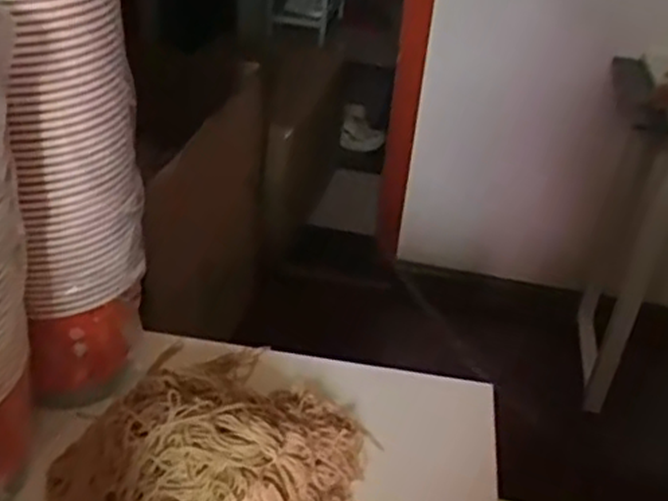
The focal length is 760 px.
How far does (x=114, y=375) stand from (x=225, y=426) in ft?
0.568

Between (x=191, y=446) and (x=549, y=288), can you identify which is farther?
(x=549, y=288)

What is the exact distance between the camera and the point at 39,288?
651 millimetres

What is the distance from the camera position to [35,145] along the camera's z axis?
1.918 ft

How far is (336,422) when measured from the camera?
29.60 inches

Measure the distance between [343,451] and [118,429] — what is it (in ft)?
0.681

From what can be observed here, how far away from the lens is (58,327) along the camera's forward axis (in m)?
0.683

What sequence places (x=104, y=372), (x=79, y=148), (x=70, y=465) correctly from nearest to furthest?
(x=79, y=148), (x=70, y=465), (x=104, y=372)

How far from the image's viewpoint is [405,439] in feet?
2.486

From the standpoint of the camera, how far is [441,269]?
7.385ft

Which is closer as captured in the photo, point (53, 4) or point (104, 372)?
point (53, 4)

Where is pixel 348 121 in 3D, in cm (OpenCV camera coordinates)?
(5.5, -48.7, 283.4)

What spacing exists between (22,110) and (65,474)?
0.320 m

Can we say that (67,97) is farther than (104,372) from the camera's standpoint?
No

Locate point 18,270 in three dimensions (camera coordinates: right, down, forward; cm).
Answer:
(-24.2, 1.5, 57.0)

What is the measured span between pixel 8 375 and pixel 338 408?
0.321m

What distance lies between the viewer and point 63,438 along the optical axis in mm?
721

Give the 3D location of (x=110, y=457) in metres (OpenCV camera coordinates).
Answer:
(-0.197, 0.182, 0.668)

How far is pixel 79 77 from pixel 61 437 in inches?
13.76

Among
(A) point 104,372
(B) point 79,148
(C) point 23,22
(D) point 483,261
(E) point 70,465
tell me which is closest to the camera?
(C) point 23,22

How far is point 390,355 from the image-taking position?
251.5 cm

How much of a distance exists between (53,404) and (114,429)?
0.333 ft

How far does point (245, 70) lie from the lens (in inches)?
67.63
